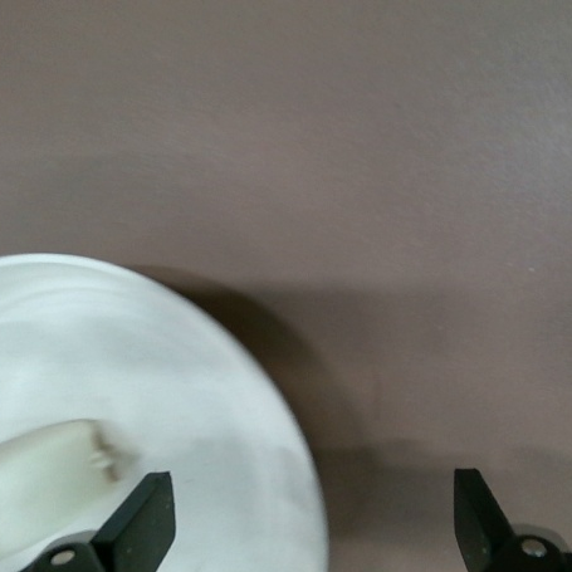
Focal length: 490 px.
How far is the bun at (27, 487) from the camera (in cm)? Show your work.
Real size ~ 4.2 cm
Opposite edges: (6, 443), (51, 536)
Size in pixels = sqrt((51 - 6)**2 + (536 - 443)**2) = 103 px
Depth = focal length * real size / size in pixels = 490 * 4.2 / 103 = 20.0 cm
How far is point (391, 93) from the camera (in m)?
0.165
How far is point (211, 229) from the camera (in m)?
0.183
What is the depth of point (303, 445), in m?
0.180
